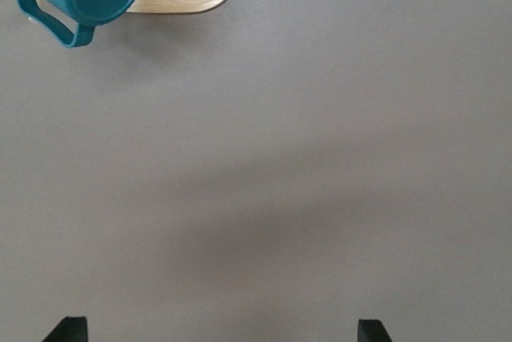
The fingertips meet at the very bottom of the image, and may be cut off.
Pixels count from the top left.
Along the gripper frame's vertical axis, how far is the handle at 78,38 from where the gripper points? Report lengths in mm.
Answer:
up: 136 mm
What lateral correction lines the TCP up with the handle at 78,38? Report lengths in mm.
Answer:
left: 127 mm
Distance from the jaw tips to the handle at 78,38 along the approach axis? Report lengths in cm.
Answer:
about 20.4 cm
